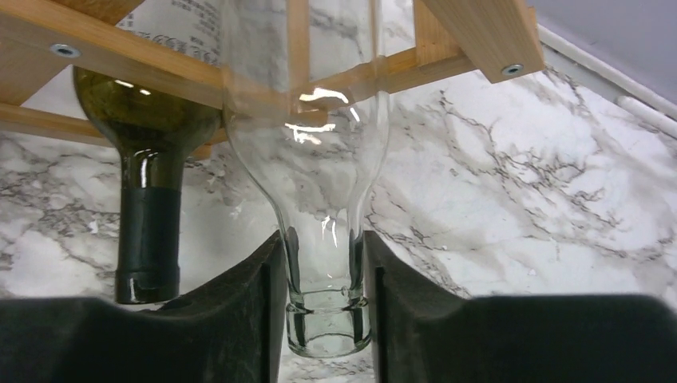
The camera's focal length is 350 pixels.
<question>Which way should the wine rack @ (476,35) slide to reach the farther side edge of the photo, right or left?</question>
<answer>Left.</answer>
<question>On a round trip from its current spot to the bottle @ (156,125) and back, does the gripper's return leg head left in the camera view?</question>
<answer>No.</answer>
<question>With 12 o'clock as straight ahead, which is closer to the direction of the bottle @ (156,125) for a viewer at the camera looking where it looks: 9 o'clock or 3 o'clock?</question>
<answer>9 o'clock.</answer>
